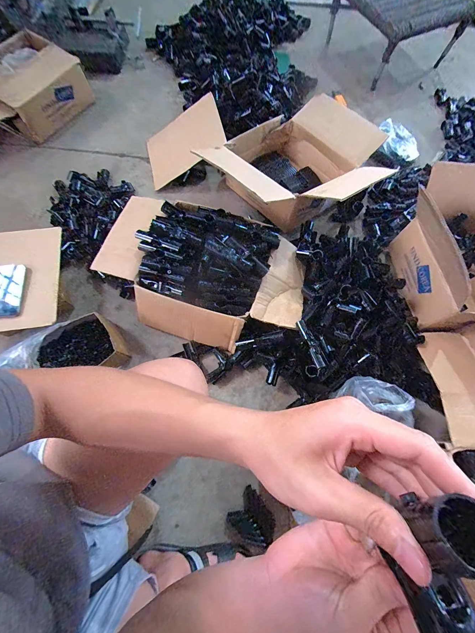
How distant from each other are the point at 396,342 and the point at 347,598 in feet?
2.120

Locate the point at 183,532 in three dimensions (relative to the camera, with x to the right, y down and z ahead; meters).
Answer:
(-0.131, 0.524, 0.631)

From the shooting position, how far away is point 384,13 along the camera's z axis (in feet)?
3.380

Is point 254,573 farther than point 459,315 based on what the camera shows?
No

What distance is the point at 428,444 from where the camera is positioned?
14.5 centimetres

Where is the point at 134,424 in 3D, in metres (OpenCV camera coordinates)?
(-0.095, 0.099, 0.240)

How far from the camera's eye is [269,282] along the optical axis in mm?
696

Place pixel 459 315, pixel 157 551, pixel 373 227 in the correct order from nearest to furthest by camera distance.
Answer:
pixel 157 551 → pixel 459 315 → pixel 373 227

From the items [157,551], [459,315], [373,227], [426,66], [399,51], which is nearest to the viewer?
[157,551]

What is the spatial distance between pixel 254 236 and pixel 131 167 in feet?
2.047

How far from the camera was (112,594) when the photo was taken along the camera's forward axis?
392mm

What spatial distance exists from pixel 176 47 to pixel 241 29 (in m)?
0.322

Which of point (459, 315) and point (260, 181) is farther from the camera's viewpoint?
point (260, 181)

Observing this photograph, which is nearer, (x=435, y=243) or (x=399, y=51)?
(x=435, y=243)

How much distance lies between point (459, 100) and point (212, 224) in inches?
52.89

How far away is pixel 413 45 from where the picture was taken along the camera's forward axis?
1097 millimetres

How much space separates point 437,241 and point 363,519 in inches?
31.59

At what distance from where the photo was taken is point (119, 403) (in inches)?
9.60

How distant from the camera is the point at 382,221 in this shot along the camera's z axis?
3.042ft

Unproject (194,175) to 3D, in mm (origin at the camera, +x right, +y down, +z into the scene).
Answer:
(-154, -507, 938)

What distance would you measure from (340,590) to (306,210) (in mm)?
850

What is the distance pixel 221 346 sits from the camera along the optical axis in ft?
2.445

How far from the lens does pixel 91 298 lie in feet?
2.729
